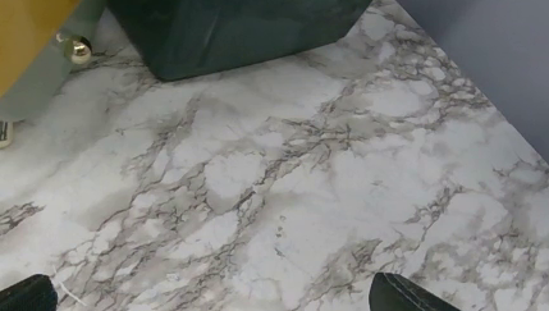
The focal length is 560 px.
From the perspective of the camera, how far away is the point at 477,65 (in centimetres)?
78.9

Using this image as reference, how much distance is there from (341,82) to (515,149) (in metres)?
0.235

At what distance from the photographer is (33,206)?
1.393 feet

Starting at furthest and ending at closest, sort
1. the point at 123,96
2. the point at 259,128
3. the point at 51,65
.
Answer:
1. the point at 259,128
2. the point at 123,96
3. the point at 51,65

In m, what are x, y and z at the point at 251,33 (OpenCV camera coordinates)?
(-0.023, -0.114, 0.543)

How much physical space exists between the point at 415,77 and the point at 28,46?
476mm

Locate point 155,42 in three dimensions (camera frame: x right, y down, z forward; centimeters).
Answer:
(-10.9, -10.1, 51.2)

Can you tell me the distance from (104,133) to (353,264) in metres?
0.254

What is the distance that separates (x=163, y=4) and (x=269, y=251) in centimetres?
22.8

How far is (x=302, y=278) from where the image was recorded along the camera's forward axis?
478 mm

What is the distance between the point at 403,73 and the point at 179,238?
38.0 cm

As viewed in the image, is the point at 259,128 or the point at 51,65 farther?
the point at 259,128

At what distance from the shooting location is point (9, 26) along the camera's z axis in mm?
332

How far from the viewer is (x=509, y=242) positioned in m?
0.600

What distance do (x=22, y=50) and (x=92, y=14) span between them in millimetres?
138

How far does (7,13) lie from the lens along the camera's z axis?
0.323 meters

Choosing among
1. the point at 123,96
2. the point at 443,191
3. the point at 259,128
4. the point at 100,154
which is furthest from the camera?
the point at 443,191

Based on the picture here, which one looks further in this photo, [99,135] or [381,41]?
[381,41]

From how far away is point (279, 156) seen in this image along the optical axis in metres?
0.550

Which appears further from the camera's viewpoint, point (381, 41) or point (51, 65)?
point (381, 41)

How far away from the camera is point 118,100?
51.5 centimetres

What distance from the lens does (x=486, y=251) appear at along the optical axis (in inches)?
22.86

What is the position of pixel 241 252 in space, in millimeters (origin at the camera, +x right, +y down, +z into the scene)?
(-29, 84, 470)
